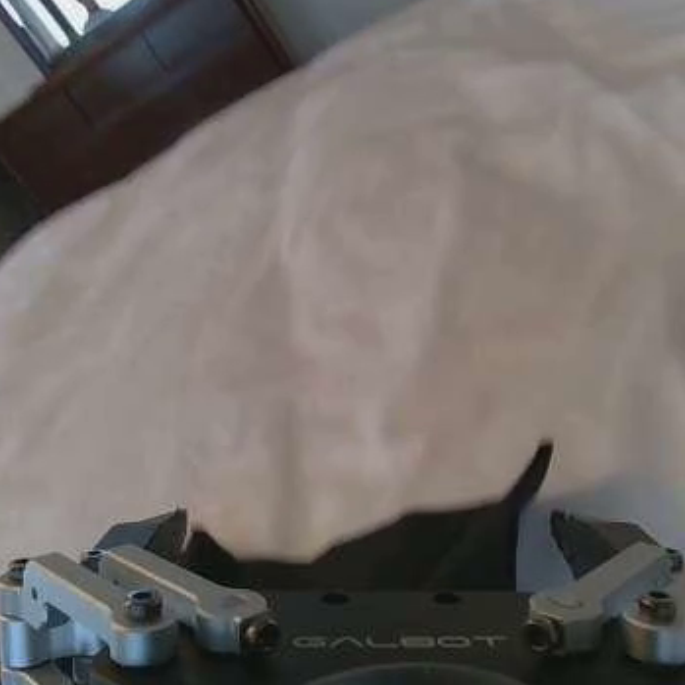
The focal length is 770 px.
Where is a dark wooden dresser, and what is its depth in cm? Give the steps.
Position in the image: (175, 59)
Edge pixels: (4, 170), (258, 6)
Span in pixels = √((258 − 4)² + (170 − 6)²) = 302 px
Physical span ≈ 115.7 cm
Depth = focal length × physical span / span in pixels = 770 × 115.7 / 302 = 295.0 cm
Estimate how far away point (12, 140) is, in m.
2.909
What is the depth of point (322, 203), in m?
0.638
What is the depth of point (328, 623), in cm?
12.9
